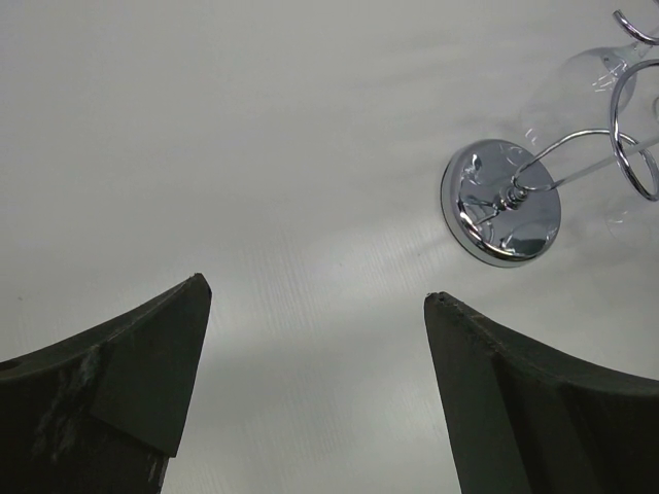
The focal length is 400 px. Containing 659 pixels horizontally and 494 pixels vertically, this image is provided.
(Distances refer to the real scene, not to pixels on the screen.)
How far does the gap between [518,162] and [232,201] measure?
319mm

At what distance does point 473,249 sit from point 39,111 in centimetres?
43.7

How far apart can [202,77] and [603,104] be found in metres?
0.392

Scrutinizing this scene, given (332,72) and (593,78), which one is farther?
(332,72)

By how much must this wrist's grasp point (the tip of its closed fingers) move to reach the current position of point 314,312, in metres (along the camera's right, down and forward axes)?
(-0.010, 0.038, 0.229)

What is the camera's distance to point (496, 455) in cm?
8.3

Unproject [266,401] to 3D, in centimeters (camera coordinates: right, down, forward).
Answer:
(-5.7, 13.0, 35.0)

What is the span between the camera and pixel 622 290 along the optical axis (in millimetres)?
480

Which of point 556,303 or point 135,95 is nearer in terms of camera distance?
point 135,95

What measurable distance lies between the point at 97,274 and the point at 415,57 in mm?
415

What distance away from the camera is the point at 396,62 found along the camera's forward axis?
1.544 ft

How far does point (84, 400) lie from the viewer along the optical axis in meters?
0.084

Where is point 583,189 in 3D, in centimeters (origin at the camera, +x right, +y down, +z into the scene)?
(31.5, -7.8, 50.1)

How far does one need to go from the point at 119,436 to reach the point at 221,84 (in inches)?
15.05

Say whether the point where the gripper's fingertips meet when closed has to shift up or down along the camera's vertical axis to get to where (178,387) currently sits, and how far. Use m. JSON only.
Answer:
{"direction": "down", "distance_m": 0.026}

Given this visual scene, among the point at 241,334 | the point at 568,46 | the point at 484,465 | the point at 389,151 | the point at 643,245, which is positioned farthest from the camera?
the point at 568,46

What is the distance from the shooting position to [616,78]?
36.2 centimetres

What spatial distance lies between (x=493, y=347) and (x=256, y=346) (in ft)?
0.970

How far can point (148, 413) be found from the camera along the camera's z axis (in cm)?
11.0

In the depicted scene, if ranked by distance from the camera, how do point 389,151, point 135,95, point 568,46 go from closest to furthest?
point 135,95, point 389,151, point 568,46

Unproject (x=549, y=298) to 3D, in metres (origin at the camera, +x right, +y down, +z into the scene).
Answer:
(0.244, 0.053, 0.450)

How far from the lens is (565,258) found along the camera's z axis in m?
0.469

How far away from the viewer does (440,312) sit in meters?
0.124

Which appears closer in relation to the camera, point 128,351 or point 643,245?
point 128,351

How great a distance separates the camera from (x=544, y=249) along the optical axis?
442 millimetres

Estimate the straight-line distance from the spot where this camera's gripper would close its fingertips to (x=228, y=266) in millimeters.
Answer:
236

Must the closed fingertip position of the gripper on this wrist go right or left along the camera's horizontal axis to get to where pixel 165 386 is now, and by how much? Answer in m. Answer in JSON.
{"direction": "left", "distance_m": 0.043}
